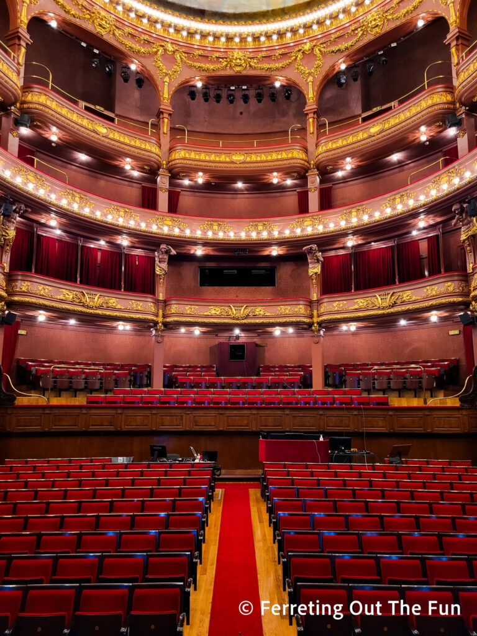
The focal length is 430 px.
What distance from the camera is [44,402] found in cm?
934

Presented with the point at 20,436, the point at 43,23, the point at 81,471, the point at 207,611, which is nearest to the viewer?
the point at 207,611

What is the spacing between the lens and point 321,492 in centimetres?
451

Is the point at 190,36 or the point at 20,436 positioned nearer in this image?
the point at 20,436

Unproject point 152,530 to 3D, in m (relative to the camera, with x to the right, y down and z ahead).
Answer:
(-0.68, 1.68, 3.36)

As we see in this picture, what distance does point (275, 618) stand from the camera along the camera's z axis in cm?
305

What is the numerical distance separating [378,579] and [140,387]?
10851mm

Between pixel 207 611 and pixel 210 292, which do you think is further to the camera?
pixel 210 292

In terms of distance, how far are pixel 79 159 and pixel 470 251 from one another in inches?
472

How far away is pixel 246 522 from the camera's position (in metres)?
5.19

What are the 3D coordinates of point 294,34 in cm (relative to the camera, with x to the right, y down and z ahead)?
(201, -1013, 1520)

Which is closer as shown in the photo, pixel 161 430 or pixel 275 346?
pixel 161 430

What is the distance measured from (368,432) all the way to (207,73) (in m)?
13.7

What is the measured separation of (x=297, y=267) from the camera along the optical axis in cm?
1557

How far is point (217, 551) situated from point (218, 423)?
403cm

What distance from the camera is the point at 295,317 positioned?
13.6 metres

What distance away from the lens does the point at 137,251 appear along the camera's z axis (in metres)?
14.6

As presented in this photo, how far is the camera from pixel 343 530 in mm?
3426

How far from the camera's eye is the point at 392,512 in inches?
161

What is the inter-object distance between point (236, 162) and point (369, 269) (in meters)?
5.87

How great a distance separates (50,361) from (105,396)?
12.4 ft

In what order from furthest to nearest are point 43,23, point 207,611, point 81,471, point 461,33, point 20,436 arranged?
point 43,23
point 461,33
point 20,436
point 81,471
point 207,611

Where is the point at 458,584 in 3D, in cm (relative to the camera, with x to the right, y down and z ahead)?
(143, 174, 278)
